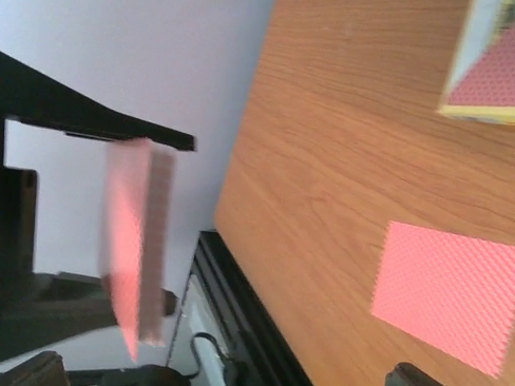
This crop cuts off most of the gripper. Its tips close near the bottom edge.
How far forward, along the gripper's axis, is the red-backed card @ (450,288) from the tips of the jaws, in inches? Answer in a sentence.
The fingertips would come level with the red-backed card @ (450,288) after a forward move of 4.6 inches.
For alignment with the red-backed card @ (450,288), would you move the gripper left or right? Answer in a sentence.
The lateral correction needed for the red-backed card @ (450,288) is to the right.
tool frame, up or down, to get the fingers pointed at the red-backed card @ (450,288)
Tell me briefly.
Move down.
